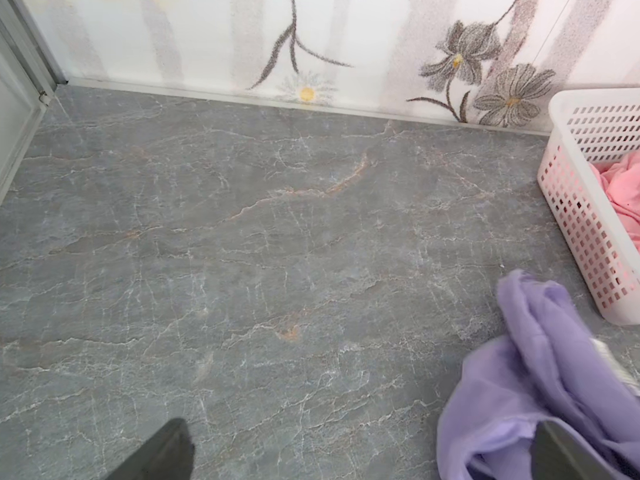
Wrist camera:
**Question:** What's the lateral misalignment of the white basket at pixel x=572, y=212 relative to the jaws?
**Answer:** About 9.7 inches right.

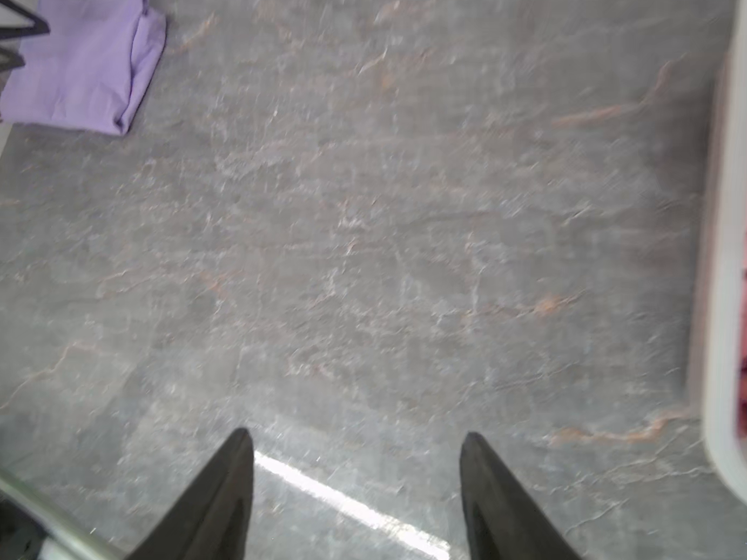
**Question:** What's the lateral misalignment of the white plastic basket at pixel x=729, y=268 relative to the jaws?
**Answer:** About 8.4 inches right.

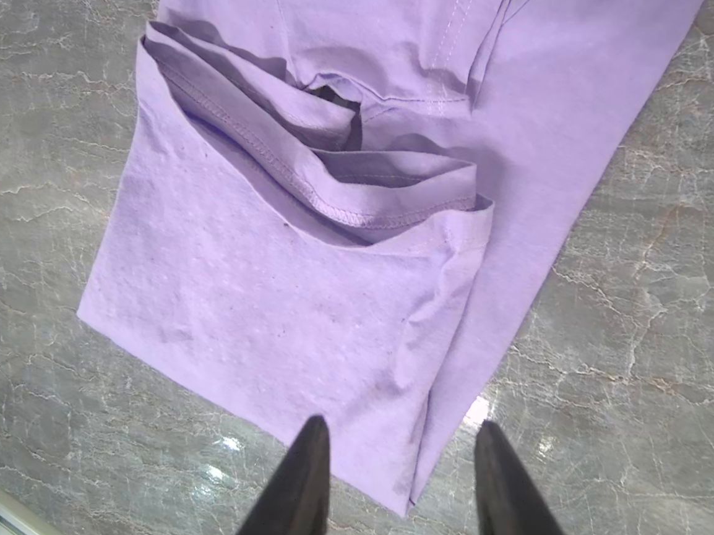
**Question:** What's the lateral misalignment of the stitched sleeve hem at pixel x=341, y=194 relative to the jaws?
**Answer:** About 1.3 inches left.

